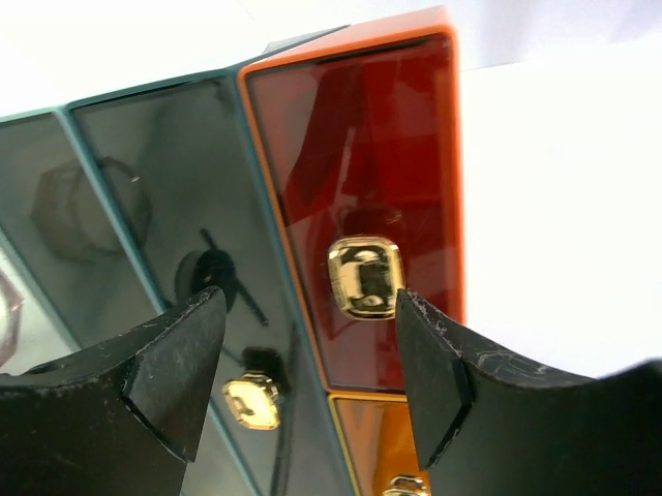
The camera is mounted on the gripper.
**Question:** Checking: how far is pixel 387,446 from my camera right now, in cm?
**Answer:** ~23.5 cm.

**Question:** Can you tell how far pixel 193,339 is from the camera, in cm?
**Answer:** ~11.4 cm.

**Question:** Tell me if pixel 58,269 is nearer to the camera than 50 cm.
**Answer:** Yes.

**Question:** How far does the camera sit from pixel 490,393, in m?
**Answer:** ~0.063 m.

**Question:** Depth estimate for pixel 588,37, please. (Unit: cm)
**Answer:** ~64.2 cm.

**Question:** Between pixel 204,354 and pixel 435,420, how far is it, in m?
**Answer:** ~0.070 m.

